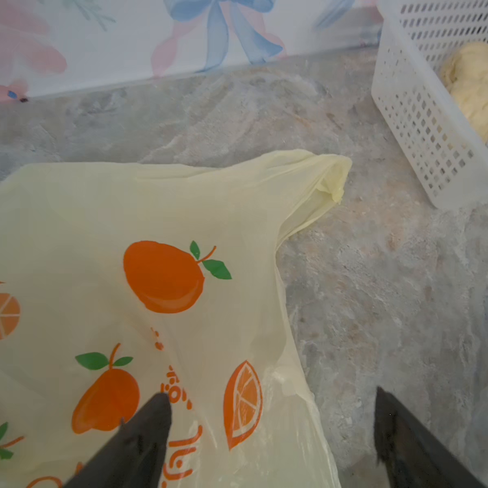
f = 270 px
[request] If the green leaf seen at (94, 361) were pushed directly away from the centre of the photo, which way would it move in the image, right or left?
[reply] left
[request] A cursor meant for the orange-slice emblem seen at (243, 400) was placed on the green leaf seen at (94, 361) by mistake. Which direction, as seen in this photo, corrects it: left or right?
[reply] right
